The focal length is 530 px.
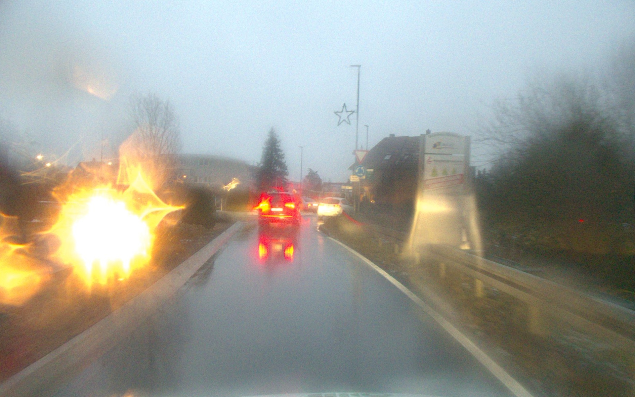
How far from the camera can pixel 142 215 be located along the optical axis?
37.6ft

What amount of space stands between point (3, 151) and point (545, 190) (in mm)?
22019

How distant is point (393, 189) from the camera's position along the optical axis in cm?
2769

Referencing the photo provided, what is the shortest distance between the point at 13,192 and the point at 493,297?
59.4ft

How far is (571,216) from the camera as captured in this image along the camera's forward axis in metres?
8.13

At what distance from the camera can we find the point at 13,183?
64.8ft

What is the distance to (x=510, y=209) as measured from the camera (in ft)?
36.6

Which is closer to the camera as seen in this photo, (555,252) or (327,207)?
(555,252)

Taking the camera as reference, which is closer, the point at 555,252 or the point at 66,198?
the point at 555,252

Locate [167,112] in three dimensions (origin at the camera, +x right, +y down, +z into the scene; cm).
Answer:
(-336, -170, 1154)

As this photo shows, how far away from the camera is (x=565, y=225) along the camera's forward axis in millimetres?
8347

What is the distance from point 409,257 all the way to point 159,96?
7.15 metres

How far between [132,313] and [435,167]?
332 inches

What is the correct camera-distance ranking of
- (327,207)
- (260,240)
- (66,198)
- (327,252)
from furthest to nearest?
(66,198) → (327,207) → (327,252) → (260,240)

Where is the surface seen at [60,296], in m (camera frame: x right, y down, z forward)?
(-3.37, 1.25, 6.86)

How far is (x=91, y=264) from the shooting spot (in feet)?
33.8

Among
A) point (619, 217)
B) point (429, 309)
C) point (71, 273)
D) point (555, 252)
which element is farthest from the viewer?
point (71, 273)

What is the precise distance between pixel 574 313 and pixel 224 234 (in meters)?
15.1

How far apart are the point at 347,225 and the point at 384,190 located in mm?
3362

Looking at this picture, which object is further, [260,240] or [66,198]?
[66,198]

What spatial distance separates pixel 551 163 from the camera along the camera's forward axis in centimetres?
846

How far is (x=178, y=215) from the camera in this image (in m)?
11.9

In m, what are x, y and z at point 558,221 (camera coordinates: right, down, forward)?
(3.85, 0.41, 8.75)
